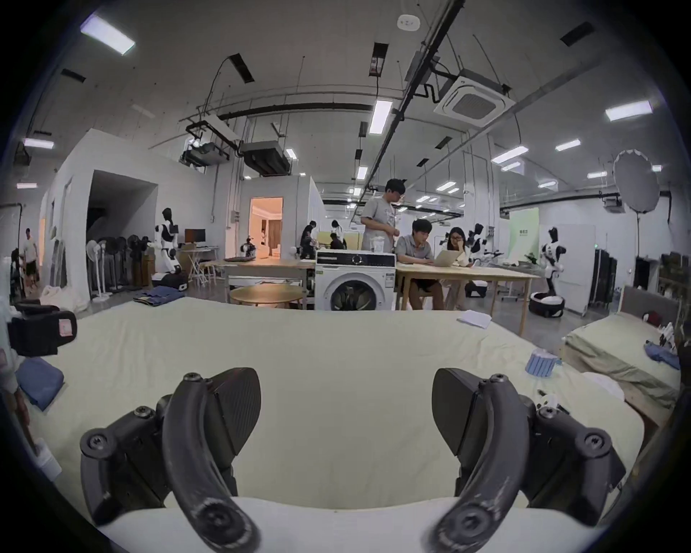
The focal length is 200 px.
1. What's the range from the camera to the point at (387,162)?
Close to 8.16 m.
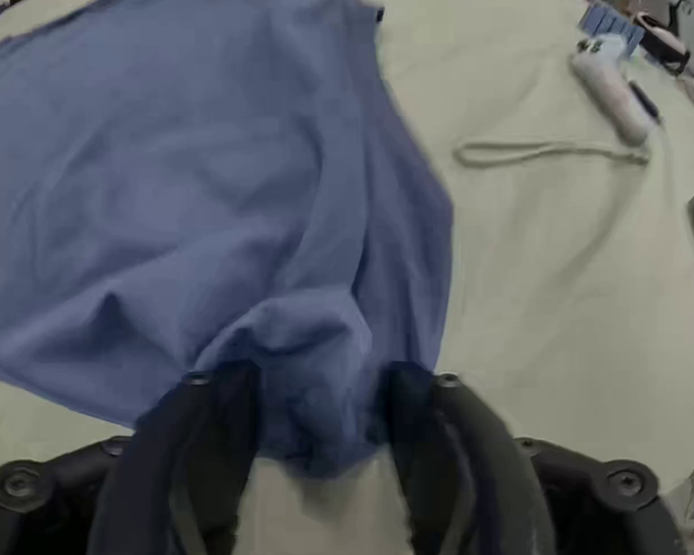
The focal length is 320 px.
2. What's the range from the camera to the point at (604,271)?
Close to 0.13 m.
